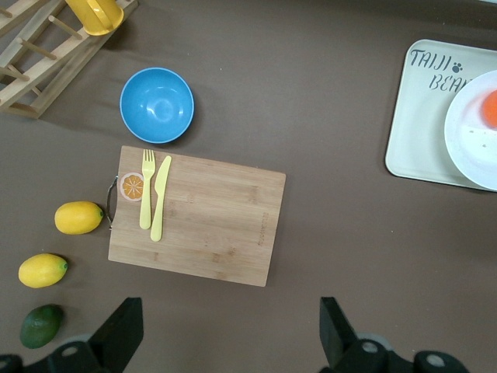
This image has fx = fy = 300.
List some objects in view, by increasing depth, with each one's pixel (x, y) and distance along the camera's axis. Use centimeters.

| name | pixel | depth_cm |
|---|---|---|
| yellow lemon | [76, 217] | 56.6 |
| yellow lemon | [42, 270] | 57.7 |
| blue bowl | [157, 104] | 58.3 |
| white tray | [434, 72] | 58.8 |
| green avocado | [41, 325] | 58.9 |
| yellow fork | [148, 162] | 59.1 |
| wooden mug rack | [29, 93] | 59.2 |
| yellow knife | [160, 183] | 59.6 |
| orange round object | [131, 185] | 59.8 |
| white plate | [471, 144] | 59.9 |
| wooden cutting board | [220, 219] | 60.7 |

